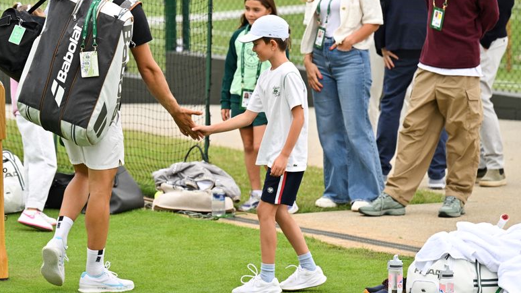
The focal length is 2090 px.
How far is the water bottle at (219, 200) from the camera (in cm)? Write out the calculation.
Opposite edges: (218, 187), (218, 218)
Physical span ≈ 23.8 cm
Span in the image = 218 - 187 = 31 px
Depth = focal length × physical span / span in the image = 2090 × 23.8 / 31 = 1604.6 cm
